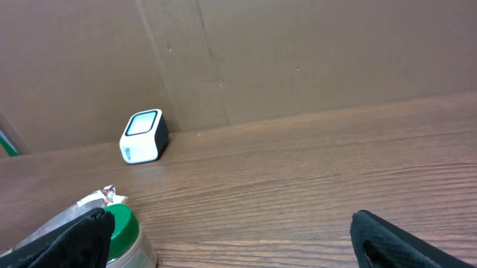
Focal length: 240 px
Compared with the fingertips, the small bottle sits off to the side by 0.112m to the left.
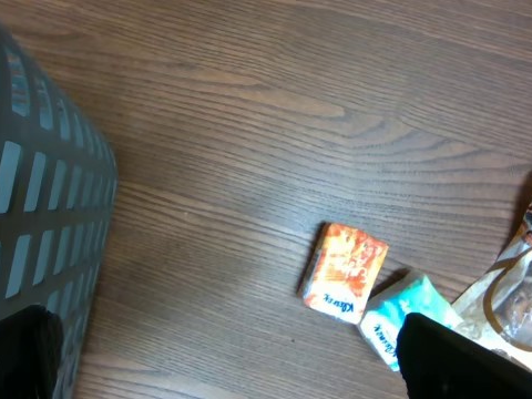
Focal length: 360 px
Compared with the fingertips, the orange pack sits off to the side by 0.106m to the right.
